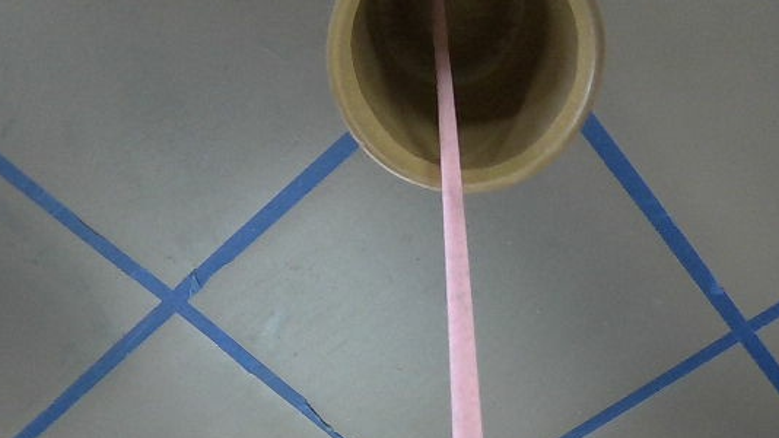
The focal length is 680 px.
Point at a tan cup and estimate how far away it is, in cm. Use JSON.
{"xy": [525, 22], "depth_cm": 29.6}
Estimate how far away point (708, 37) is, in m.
0.32
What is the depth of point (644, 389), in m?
0.42
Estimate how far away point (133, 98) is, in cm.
33.0
